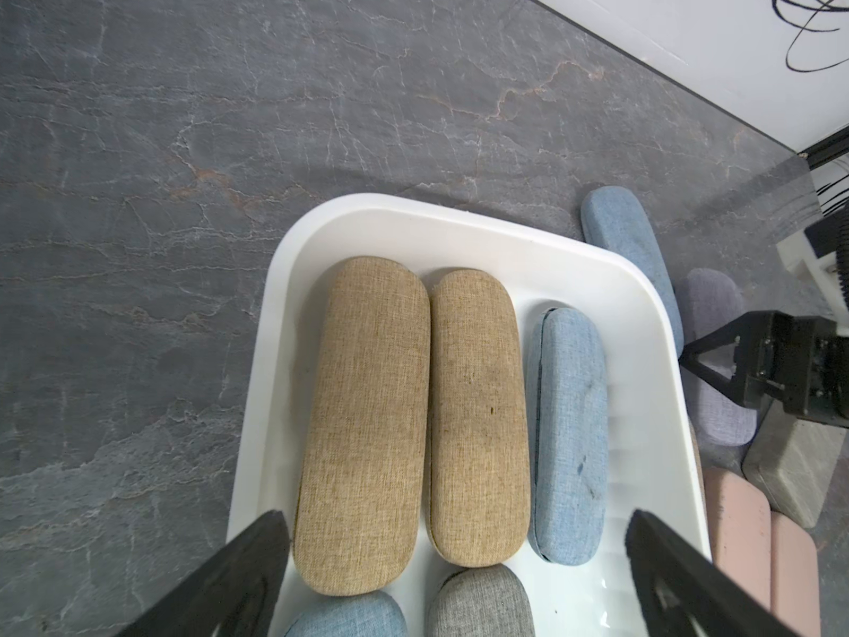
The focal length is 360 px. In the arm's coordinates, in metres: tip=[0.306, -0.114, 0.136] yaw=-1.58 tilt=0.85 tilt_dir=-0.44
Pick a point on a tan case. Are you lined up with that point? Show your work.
Tan case: pixel (361, 420)
Where the gripper would land if lowered vertically: (379, 482)
Gap right in the picture ≈ -0.011 m
Gap up in the picture ≈ 0.027 m
Picture right, in the arm's axes = (cos(yaw), sin(yaw)) = (cos(-1.58), sin(-1.58)) = (-0.009, -1.000)
Picture up, in the arm's axes = (-sin(yaw), cos(yaw)) = (1.000, -0.009)
Move = gap right · picture right + gap up · picture up = -0.011 · (-0.009, -1.000) + 0.027 · (1.000, -0.009) = (0.027, 0.011) m
New position = tip + move = (0.306, -0.114) + (0.027, 0.011) = (0.333, -0.103) m
Length of the move = √(0.027² + 0.011²) = 0.029 m
Lined up (within 0.02 m)? 0.029 ≥ 0.02, so no
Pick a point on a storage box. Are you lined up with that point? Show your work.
Storage box: pixel (654, 330)
Where the gripper would land if lowered vertically: (379, 482)
Gap right in the picture ≈ 0.177 m
Gap up in the picture ≈ 0.083 m
Picture right, in the arm's axes = (cos(yaw), sin(yaw)) = (cos(-1.58), sin(-1.58)) = (-0.009, -1.000)
Picture up, in the arm's axes = (-sin(yaw), cos(yaw)) = (1.000, -0.009)
Move = gap right · picture right + gap up · picture up = 0.177 · (-0.009, -1.000) + 0.083 · (1.000, -0.009) = (0.081, -0.178) m
New position = tip + move = (0.306, -0.114) + (0.081, -0.178) = (0.387, -0.292) m
Length of the move = √(0.081² + (-0.178)²) = 0.196 m
Lined up (within 0.02 m)? 0.196 ≥ 0.02, so no
